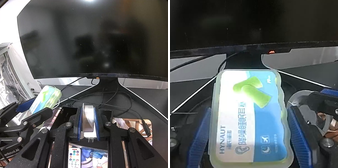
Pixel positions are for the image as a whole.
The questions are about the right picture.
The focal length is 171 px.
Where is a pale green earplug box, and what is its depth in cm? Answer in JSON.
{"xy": [246, 102], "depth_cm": 11.6}
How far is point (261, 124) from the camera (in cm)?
10.5
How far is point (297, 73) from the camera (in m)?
0.498
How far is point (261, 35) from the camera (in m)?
0.231
